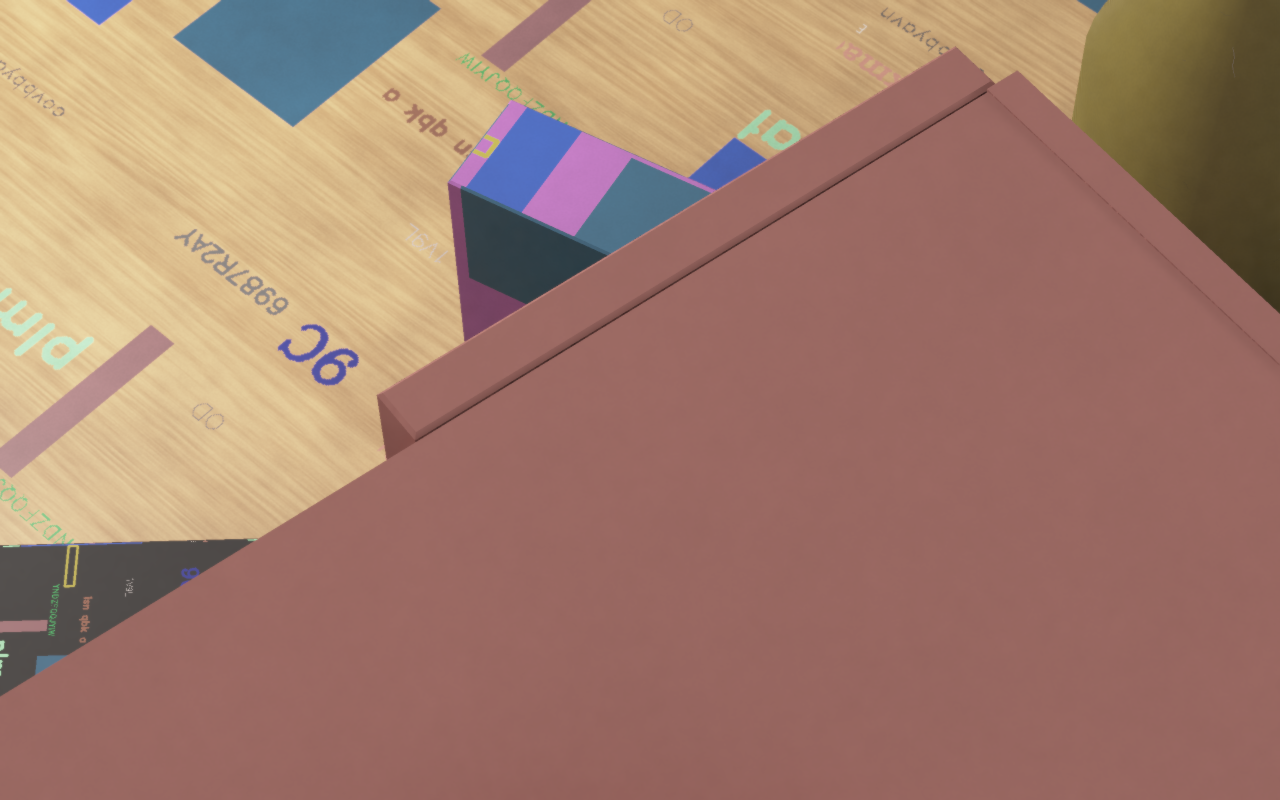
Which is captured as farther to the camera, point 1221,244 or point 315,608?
point 1221,244

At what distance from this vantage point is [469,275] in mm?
966

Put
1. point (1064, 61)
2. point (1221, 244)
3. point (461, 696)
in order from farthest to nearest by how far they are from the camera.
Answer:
point (1064, 61) > point (1221, 244) > point (461, 696)

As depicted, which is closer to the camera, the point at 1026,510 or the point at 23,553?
the point at 1026,510

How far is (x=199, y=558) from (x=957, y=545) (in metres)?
0.47

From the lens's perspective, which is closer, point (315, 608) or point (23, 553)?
point (315, 608)

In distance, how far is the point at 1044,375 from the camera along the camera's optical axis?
1.967 ft

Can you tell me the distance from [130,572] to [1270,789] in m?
0.53

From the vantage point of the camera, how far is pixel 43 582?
39.01 inches

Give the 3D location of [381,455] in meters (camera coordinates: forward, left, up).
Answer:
(1.091, 0.096, -0.021)

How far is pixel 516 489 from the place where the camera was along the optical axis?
23.05 inches

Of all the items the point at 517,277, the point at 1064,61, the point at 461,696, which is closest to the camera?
the point at 461,696

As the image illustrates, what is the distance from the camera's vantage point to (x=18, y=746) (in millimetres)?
555

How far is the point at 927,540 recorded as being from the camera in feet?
1.90

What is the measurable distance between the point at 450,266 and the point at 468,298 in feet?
0.54

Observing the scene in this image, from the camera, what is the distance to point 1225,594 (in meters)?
0.57

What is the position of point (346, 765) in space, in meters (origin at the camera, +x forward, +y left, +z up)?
(0.552, 0.055, -0.069)

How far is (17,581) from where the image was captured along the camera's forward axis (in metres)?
0.99

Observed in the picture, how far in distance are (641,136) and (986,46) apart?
14.8 cm

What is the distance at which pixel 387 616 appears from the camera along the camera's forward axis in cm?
57.0

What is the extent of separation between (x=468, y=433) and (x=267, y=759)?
81 millimetres

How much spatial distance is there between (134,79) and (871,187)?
2.060 ft

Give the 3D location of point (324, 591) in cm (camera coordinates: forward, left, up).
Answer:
(57.3, 6.2, -3.7)
